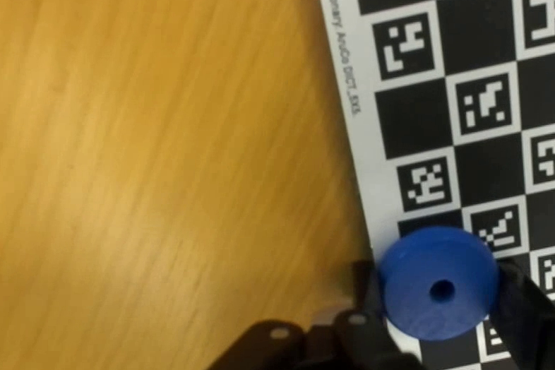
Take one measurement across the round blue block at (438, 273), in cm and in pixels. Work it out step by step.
Real size ≈ 3.5 cm
Endpoints: (431, 228), (448, 338)
Size in pixels = √((448 − 431)² + (338 − 228)²) = 111 px
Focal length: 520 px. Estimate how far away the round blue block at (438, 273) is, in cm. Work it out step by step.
Depth = focal length × real size / size in pixels = 520 × 3.5 / 111 = 16.4 cm
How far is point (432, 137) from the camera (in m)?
0.150
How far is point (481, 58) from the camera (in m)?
0.142
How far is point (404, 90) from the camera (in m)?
0.144
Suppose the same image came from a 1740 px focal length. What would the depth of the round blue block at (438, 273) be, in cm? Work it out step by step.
Depth = focal length × real size / size in pixels = 1740 × 3.5 / 111 = 54.9 cm
